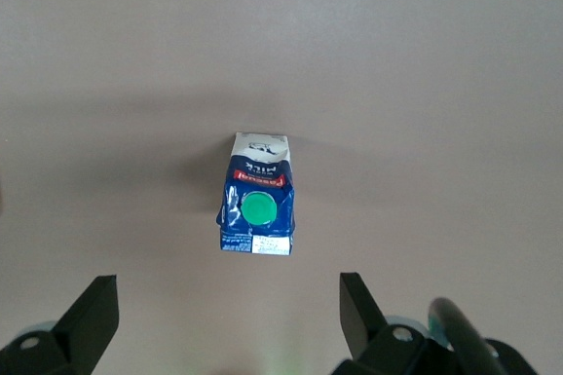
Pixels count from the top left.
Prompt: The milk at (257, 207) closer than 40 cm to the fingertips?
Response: yes

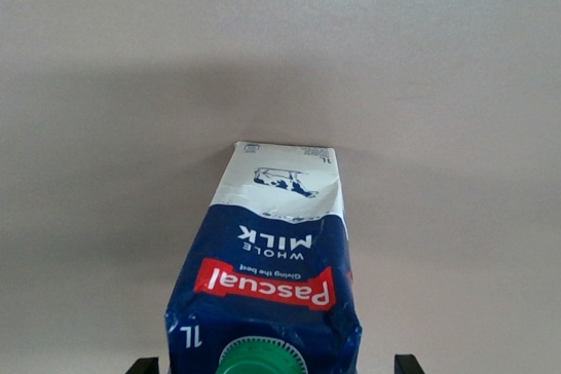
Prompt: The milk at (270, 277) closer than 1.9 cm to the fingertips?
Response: no

